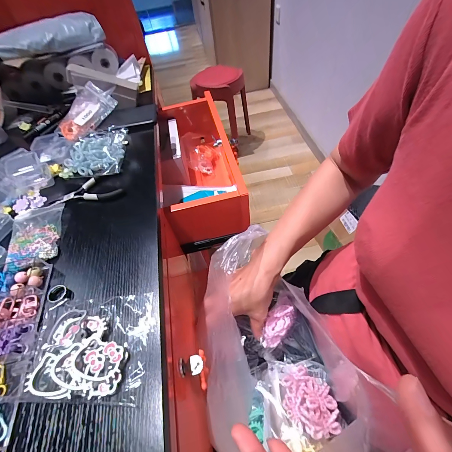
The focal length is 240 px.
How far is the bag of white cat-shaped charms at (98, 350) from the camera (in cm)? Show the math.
Endpoints: (21, 399), (153, 293)
Actual span ≈ 16.0 cm
Apparent span = √((153 − 21)² + (399 − 293)²) = 169 px
Depth = focal length × actual span ÷ apparent span = 240 × 16.0 ÷ 169 = 22.7 cm
